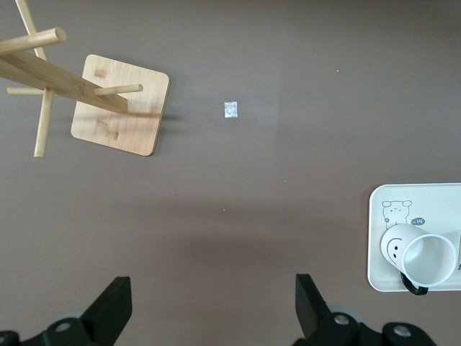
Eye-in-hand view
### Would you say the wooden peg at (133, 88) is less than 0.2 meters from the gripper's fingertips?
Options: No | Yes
No

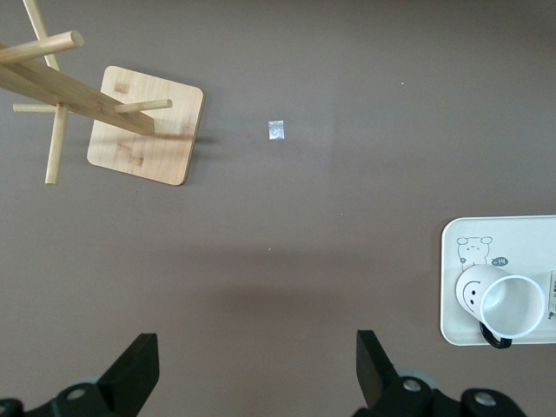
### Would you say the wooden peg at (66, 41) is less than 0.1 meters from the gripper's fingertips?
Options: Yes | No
No

